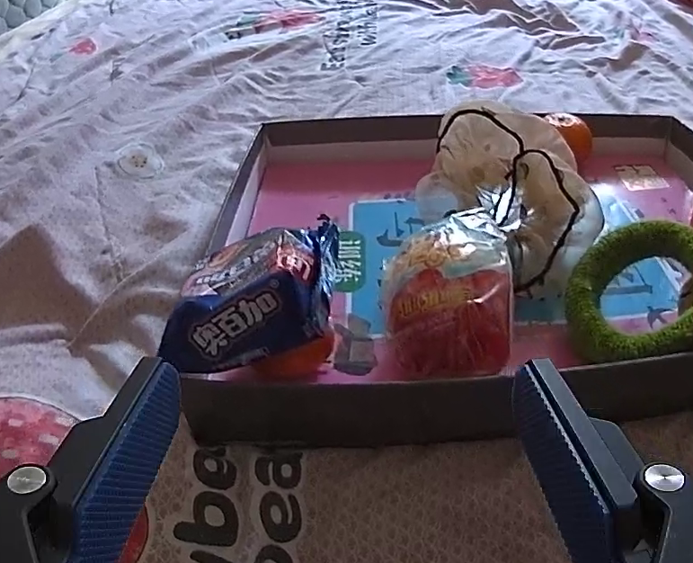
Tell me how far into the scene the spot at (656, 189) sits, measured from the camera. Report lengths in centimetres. About 32 cm from the camera.
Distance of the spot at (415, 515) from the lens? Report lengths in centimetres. I'd say 18 cm.
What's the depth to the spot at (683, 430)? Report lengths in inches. About 7 in.
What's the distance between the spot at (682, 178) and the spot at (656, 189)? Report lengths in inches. Approximately 1 in.
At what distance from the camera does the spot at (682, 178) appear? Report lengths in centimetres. It's roughly 32 cm from the lens.
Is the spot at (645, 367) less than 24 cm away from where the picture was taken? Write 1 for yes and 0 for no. 1
